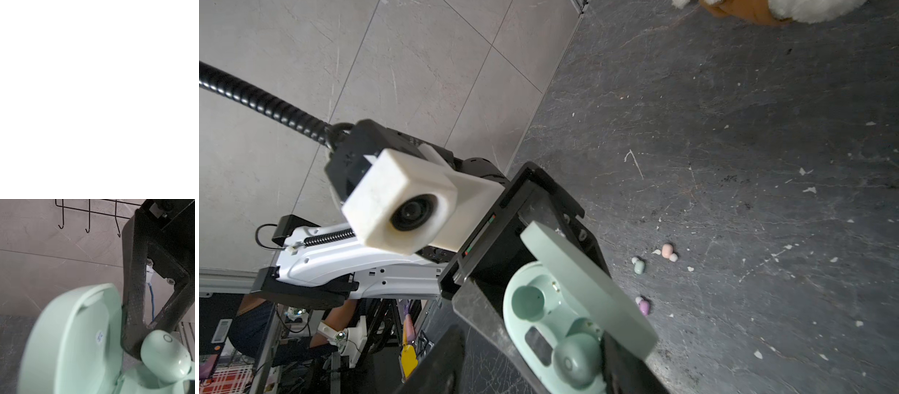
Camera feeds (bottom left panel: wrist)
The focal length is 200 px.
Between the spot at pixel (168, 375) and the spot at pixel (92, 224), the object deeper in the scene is the spot at pixel (92, 224).
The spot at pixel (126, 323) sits 9.2 cm from the camera.
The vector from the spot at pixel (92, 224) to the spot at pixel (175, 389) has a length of 61.2 cm.
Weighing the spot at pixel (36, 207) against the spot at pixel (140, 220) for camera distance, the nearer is the spot at pixel (140, 220).
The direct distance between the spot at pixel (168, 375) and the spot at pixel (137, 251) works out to 6.2 cm.
